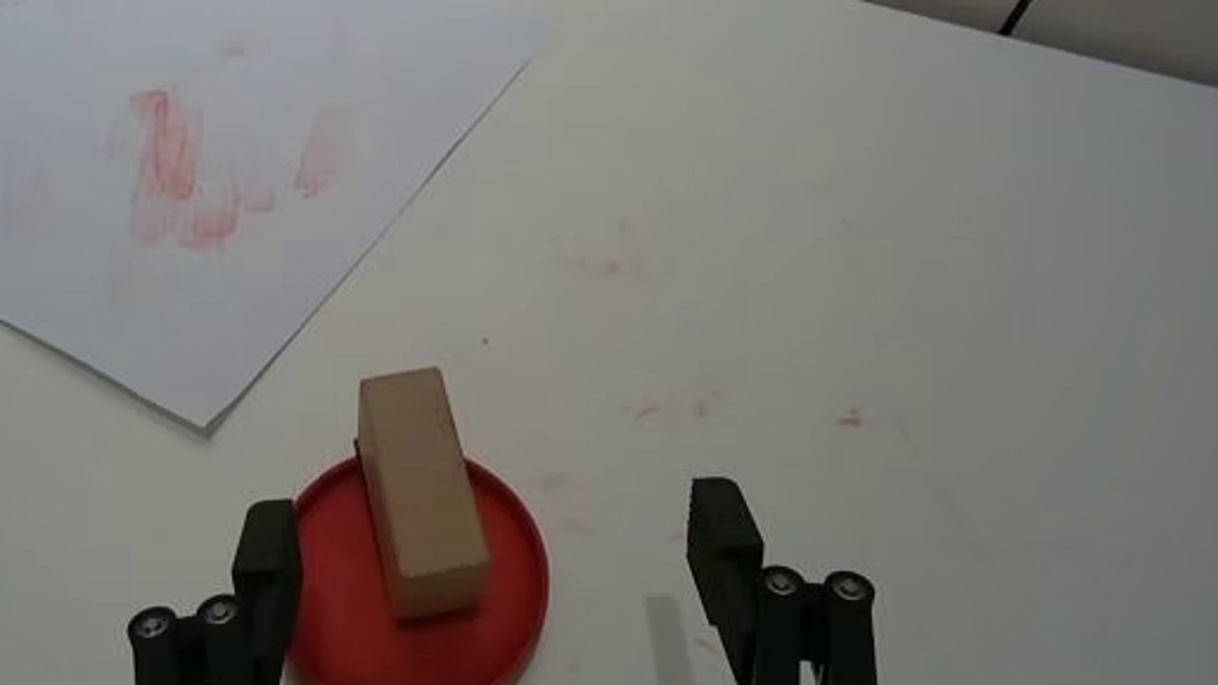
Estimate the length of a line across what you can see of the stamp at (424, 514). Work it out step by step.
Physical size ≈ 5.4 cm
Opposite edges: (391, 374), (449, 614)
Size in pixels = √((449 − 391)² + (614 − 374)²) = 247 px
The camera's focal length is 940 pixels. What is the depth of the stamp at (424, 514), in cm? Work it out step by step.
Distance from the camera = focal length × physical size / size in pixels = 940 × 5.4 / 247 = 20.6 cm
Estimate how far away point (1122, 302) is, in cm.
30.1
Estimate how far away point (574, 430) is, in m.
0.253
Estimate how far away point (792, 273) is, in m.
0.292
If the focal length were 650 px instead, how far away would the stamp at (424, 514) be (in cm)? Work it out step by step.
Distance from the camera = focal length × physical size / size in pixels = 650 × 5.4 / 247 = 14.2 cm
